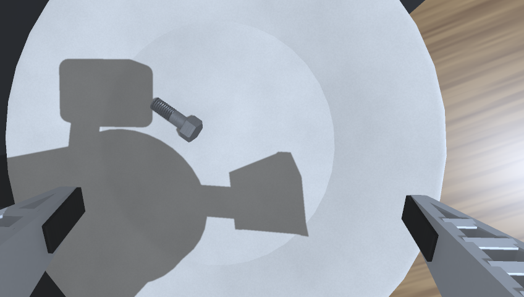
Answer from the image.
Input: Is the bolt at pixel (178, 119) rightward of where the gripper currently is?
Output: No
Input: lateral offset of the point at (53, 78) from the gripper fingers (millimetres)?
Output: 117 millimetres to the left
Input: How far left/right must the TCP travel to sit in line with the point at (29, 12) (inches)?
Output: 6 inches to the left
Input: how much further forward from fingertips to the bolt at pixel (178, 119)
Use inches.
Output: Around 4 inches
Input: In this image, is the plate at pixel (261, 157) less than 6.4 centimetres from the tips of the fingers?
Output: No
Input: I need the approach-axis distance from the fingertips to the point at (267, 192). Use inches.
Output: Around 3 inches
